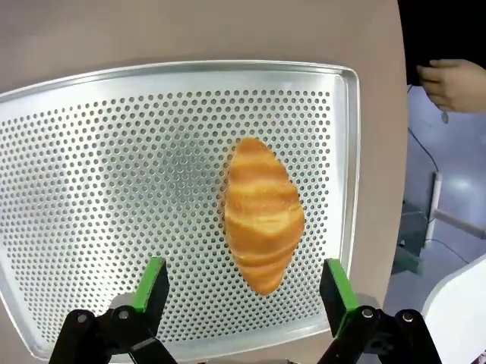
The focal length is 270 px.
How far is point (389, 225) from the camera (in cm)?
30.2
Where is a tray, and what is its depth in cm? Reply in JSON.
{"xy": [115, 151], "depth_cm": 21.6}
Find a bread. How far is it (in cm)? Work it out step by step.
Pixel: (263, 212)
Endpoints: (224, 223), (302, 207)
Span in the image = √((302 − 224)² + (223 − 207)²) = 80 px
Physical span ≈ 6.6 cm
Distance from the camera = focal length × physical span ÷ span in the image = 270 × 6.6 ÷ 80 = 22.3 cm
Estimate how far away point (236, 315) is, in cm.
27.8
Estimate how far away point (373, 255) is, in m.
0.307
